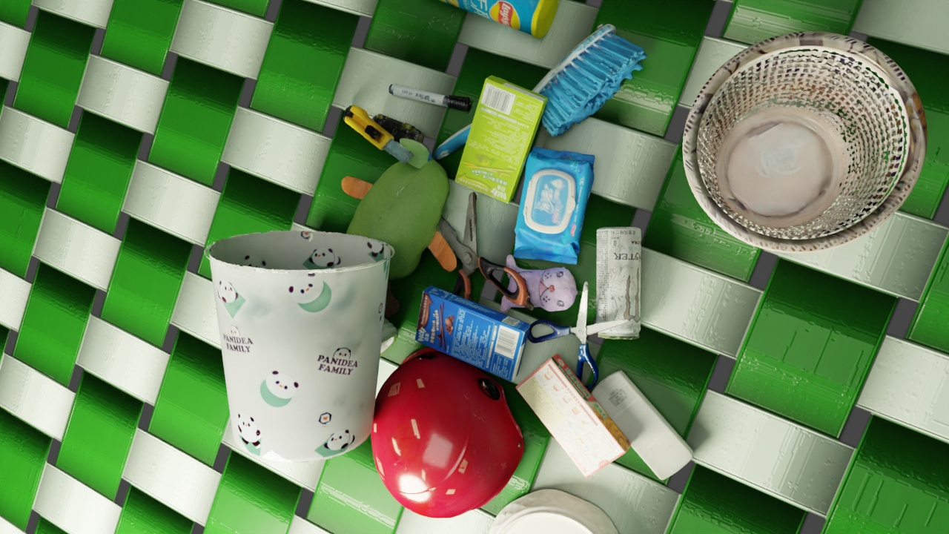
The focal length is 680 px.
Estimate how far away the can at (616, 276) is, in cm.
90.3
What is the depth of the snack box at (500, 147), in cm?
93.3
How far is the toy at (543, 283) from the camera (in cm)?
94.4
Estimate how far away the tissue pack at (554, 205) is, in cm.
93.1
